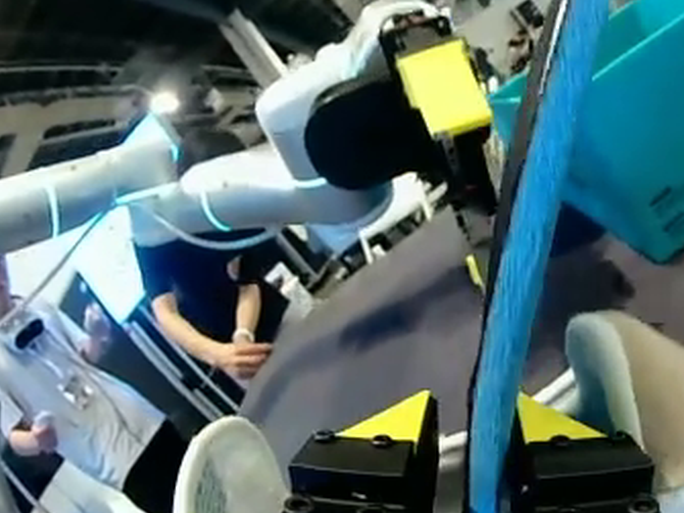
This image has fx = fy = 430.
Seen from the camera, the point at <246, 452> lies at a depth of 5 in.
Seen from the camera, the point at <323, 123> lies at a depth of 10 in.
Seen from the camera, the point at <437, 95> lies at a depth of 6 in.
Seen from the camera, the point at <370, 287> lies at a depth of 30 in.
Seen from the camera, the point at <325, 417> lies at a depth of 18 in.
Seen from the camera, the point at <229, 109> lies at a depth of 278 in.
